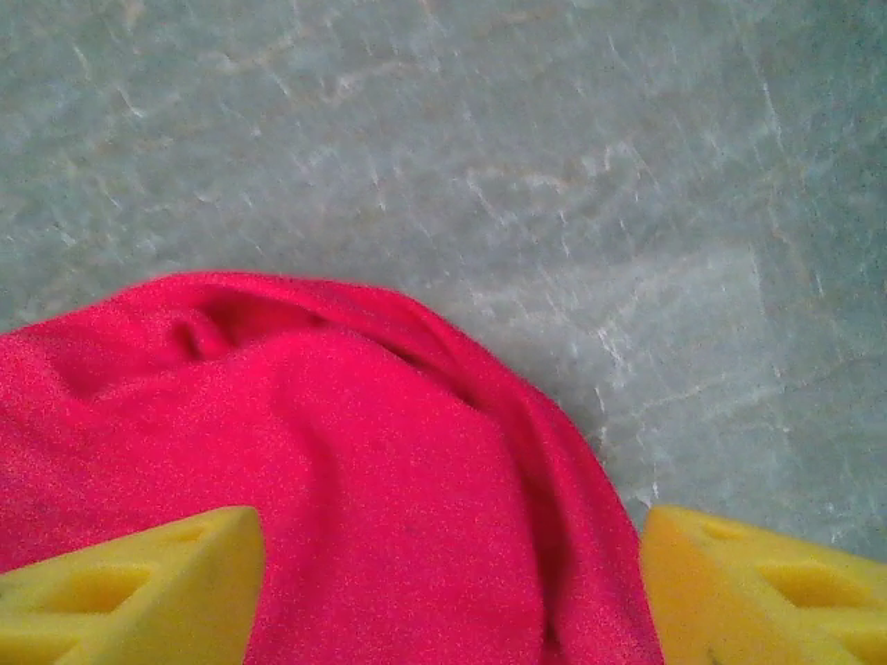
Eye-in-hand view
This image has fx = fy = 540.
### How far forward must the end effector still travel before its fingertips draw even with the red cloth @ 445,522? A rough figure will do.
0.09 metres

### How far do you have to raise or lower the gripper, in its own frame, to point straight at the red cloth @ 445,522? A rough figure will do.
0.09 metres down

